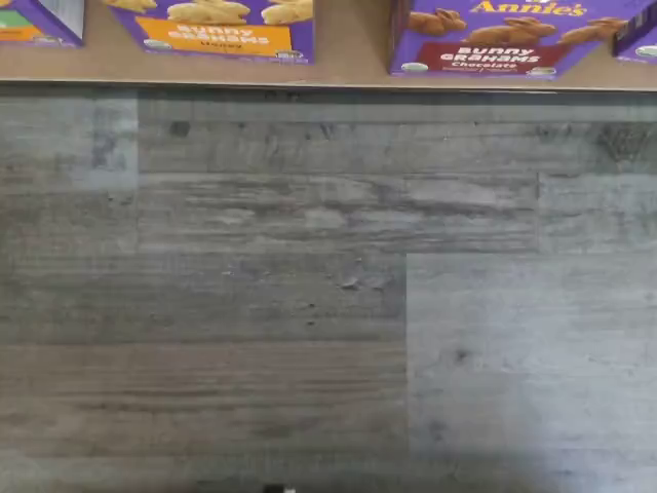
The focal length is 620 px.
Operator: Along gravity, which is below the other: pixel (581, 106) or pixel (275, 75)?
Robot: pixel (581, 106)
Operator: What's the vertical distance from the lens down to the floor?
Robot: ~57.6cm
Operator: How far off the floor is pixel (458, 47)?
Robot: ~14.2cm
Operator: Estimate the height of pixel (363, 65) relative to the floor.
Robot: ~6.7cm
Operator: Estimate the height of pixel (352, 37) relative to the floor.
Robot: ~6.7cm
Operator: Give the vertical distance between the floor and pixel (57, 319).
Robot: ~0.0cm
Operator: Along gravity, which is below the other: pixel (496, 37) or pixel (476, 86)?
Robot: pixel (476, 86)
